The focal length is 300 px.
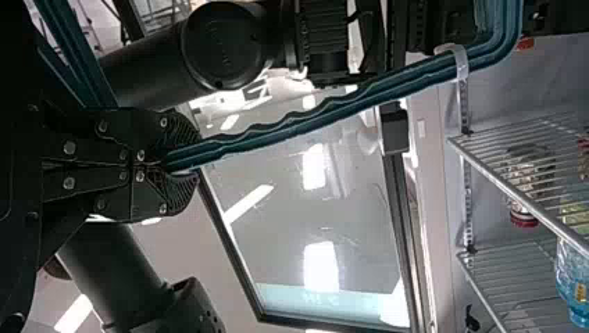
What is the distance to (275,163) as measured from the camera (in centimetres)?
79.0

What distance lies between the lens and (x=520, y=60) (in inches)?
19.94

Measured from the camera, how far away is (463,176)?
0.60 meters

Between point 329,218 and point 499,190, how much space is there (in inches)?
15.73

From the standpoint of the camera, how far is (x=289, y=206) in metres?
0.84

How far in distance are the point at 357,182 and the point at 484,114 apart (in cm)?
31.4

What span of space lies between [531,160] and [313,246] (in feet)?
1.93

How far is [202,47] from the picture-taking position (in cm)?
25.8

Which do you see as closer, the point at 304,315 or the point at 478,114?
the point at 478,114

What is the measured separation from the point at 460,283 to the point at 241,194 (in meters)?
0.61

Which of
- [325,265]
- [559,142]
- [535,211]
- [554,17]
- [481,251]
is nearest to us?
[554,17]

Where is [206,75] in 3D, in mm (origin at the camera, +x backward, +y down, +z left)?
(-267, -80, 78)

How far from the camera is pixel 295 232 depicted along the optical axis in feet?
2.88

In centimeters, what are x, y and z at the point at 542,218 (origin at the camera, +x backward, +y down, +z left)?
(-31.8, 5.7, -26.4)

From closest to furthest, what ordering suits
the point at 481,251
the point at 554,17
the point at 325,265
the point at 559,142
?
1. the point at 554,17
2. the point at 559,142
3. the point at 481,251
4. the point at 325,265

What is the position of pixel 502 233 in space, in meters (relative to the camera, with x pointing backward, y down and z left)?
(-0.648, 0.149, -0.450)

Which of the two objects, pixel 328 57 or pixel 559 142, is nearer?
pixel 328 57

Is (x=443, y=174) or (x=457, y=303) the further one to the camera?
(x=457, y=303)

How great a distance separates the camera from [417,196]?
648 mm

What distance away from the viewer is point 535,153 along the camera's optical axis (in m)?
0.45

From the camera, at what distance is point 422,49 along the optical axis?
0.877 feet

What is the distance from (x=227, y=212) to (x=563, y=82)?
82.3cm

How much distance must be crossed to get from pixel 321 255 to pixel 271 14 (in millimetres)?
751
